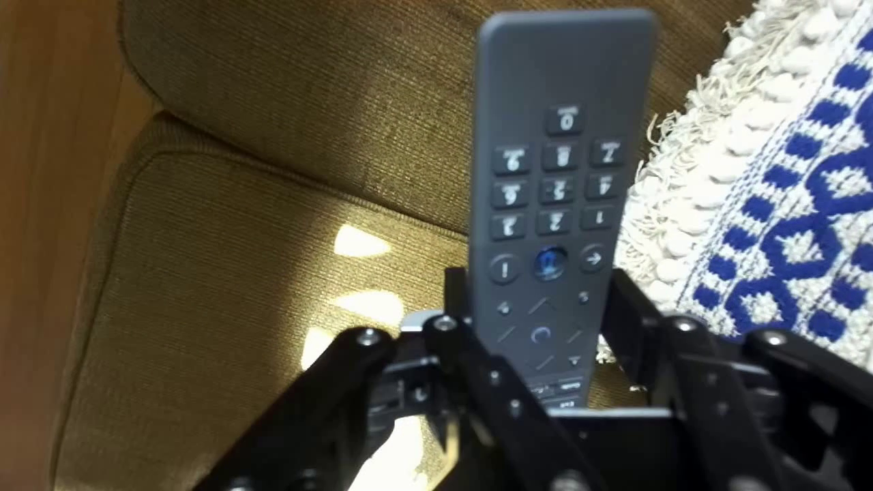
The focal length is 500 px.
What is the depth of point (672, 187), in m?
0.368
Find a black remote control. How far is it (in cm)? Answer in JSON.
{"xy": [562, 60], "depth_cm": 11.7}
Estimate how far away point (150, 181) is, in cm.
40.3
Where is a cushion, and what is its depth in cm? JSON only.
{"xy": [322, 82], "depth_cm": 37.4}
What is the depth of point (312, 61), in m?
0.366
